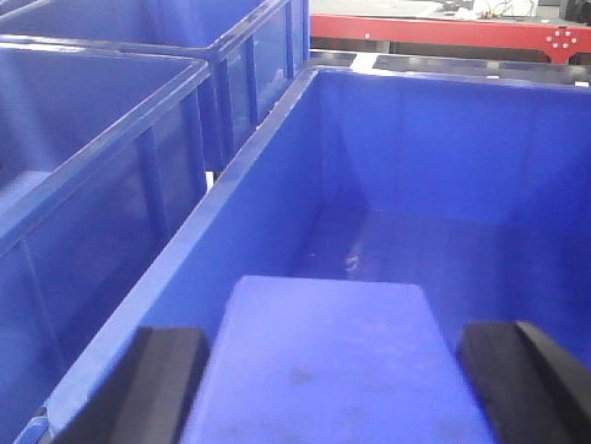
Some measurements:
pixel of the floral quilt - not found
estimated depth of pixel x=226, y=334 - 98 millimetres
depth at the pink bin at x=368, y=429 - no pink bin visible
